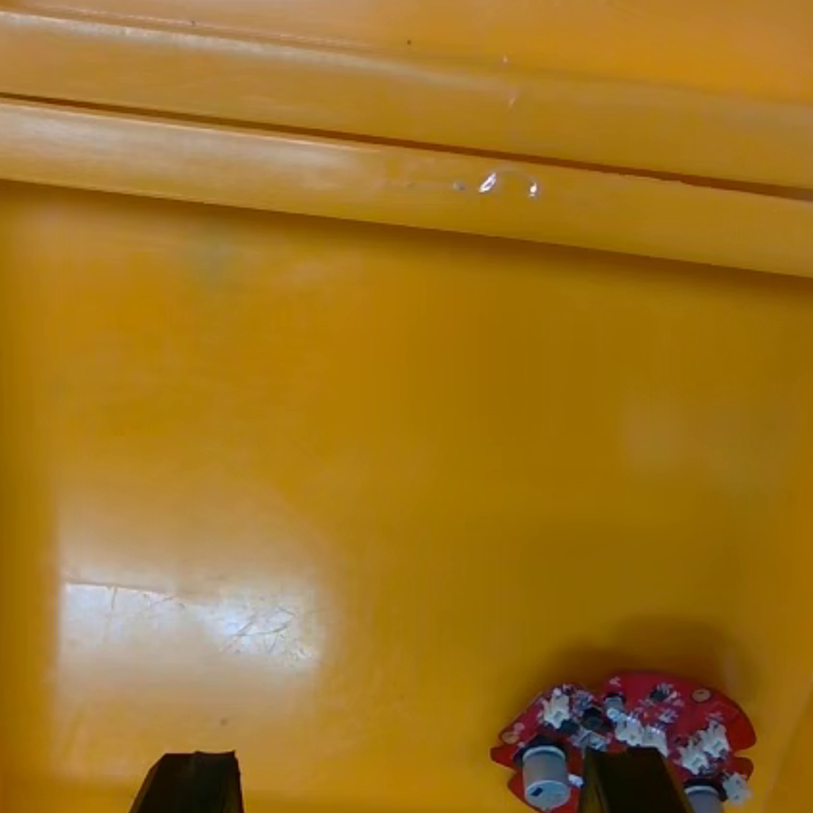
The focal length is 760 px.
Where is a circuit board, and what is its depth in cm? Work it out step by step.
Position in the image: (627, 725)
Endpoints: (503, 732), (752, 770)
Apparent size = sqrt((752 - 503)^2 + (770 - 732)^2) = 252 px
Real size ≈ 9.4 cm
Distance = focal length * real size / apparent size = 760 * 9.4 / 252 = 28.3 cm
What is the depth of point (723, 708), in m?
0.261
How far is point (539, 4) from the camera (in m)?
0.196
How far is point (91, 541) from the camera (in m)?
0.251
